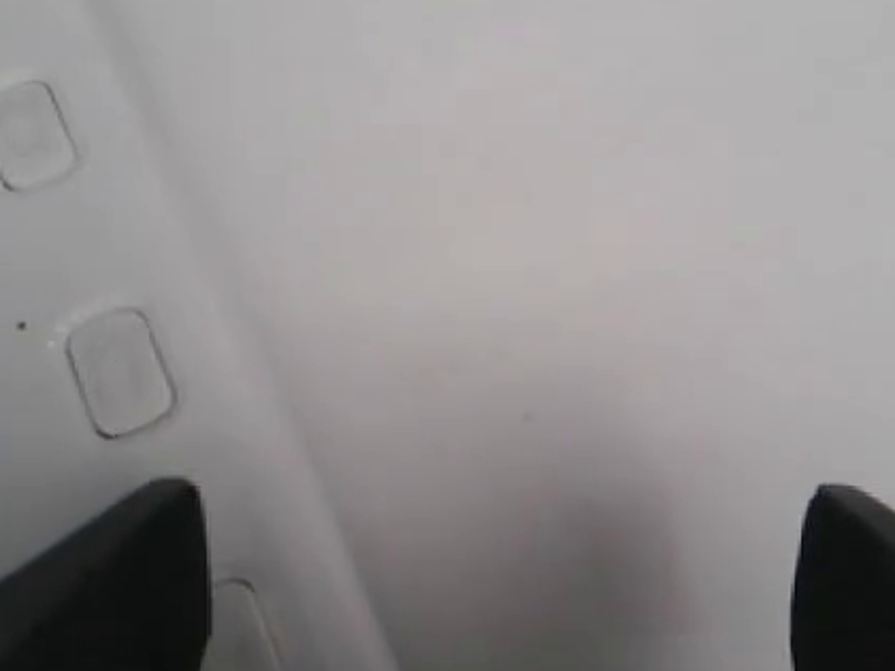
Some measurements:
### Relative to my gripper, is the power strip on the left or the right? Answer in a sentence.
The side of the gripper that the power strip is on is the left.

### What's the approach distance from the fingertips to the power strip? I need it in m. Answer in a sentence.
Ignoring sideways offset, the power strip is ahead of the fingertips along the tool axis by 0.039 metres.

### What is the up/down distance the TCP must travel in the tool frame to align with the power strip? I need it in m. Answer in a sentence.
The tool-frame vertical offset from the gripper line to the power strip comes out to 0.016 metres up.

